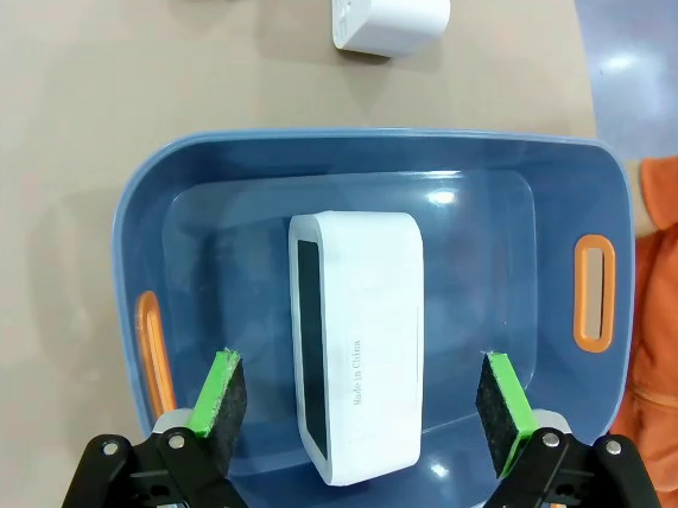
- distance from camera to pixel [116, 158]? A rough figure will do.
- 221 mm.
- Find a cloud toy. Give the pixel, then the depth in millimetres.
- No cloud toy visible.
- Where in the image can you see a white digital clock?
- [355, 345]
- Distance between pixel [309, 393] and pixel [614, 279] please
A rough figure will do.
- 207 mm.
